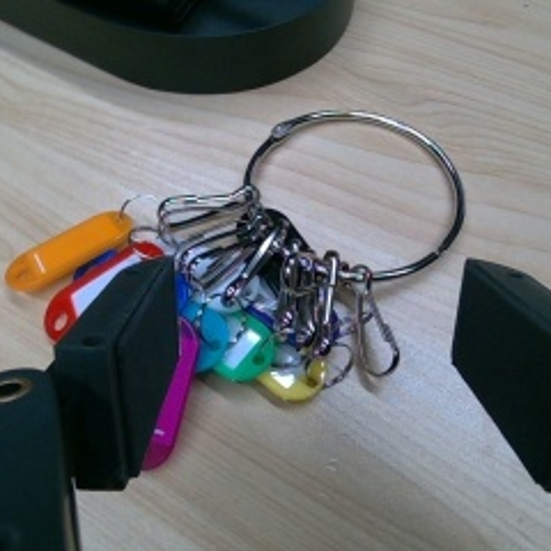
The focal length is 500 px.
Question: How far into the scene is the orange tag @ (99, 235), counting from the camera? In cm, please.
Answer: 17.8 cm.

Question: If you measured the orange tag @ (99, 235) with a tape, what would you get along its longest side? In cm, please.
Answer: 4.7 cm.

